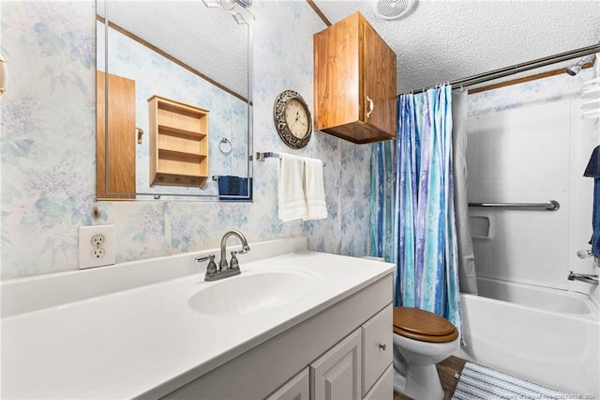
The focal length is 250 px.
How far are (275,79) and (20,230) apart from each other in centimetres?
108

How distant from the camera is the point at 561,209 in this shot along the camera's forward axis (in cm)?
192

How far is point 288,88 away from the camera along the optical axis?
4.33 ft

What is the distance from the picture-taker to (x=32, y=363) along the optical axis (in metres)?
0.39

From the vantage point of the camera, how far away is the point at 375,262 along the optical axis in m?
1.06

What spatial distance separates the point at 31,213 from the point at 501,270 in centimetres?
290

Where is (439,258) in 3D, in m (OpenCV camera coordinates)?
(0.91, 0.38, 1.64)

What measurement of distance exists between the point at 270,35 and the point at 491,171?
85.0 inches

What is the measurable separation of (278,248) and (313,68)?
3.52 feet

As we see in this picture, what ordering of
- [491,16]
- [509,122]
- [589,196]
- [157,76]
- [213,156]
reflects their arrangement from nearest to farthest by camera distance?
[157,76]
[213,156]
[491,16]
[589,196]
[509,122]

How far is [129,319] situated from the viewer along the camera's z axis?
0.54 m

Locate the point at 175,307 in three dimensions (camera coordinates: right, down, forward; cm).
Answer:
(-31, 26, 62)

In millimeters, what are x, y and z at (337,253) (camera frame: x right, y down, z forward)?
(243, 348, 1647)

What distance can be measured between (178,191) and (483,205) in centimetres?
236

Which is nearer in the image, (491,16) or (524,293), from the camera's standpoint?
(491,16)

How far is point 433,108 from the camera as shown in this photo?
172 cm

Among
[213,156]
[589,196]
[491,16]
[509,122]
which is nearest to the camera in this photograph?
[213,156]

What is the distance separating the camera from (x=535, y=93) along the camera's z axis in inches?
81.7

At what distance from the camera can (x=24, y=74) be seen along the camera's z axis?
0.59 metres

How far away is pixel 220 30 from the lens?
1.03 metres

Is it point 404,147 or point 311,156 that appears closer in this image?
point 311,156

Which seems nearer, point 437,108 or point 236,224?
point 236,224

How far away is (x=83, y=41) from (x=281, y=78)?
0.80 meters
